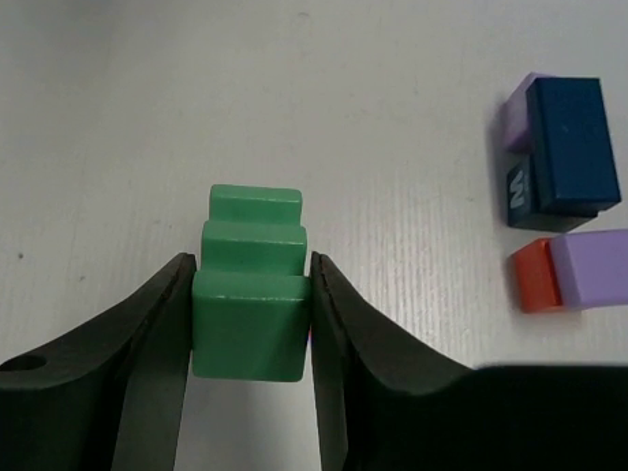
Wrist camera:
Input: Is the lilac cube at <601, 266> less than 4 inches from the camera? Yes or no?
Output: No.
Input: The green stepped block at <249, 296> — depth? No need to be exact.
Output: 13 centimeters.
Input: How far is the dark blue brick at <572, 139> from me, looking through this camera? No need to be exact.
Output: 24 centimeters.
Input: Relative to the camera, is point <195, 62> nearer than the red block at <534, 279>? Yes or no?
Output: No.
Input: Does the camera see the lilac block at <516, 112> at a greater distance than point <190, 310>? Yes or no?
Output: Yes.
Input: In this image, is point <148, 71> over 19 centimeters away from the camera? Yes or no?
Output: Yes.
